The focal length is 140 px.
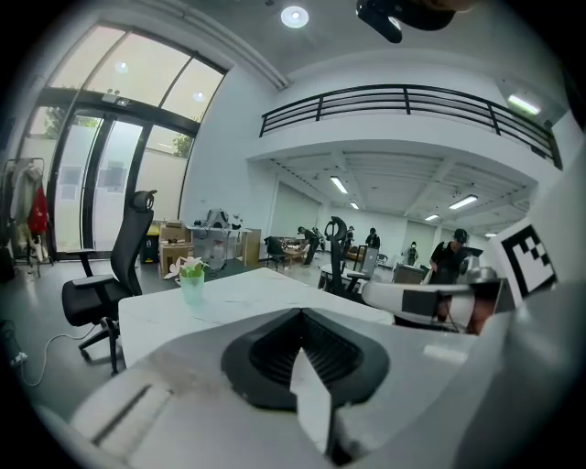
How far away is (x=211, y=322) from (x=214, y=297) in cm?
12.9

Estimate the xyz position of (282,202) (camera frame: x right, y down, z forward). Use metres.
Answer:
(-0.403, -1.043, 4.094)

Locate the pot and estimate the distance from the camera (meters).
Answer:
[190, 279], 0.321 meters

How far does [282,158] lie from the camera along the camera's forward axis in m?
3.086

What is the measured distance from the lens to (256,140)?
102.11 inches

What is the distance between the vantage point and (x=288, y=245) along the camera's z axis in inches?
173.11

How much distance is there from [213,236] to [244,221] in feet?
3.060

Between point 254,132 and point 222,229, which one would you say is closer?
point 222,229

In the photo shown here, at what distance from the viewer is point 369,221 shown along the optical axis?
4.865 metres

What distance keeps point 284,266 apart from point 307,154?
282.1cm

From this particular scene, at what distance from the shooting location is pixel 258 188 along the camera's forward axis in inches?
128.57

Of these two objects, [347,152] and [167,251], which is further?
[347,152]

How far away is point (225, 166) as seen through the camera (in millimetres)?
2501

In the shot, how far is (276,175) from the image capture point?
358.7 cm

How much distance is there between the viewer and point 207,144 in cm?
209.9

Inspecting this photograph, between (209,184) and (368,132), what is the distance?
2831 millimetres

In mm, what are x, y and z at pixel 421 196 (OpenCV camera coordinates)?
(3229, -1050, 2742)

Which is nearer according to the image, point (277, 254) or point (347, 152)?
point (347, 152)
